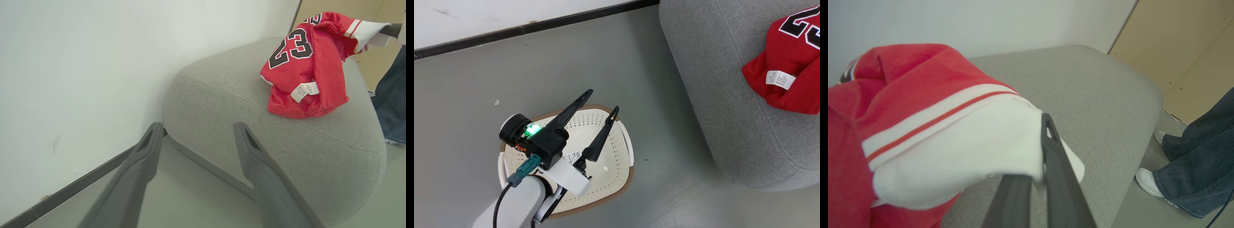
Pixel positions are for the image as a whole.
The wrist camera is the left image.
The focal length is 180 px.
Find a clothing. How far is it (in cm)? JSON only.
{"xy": [308, 67], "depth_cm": 34.1}
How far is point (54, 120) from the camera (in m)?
0.372
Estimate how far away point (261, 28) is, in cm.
104.9
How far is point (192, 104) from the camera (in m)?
0.477
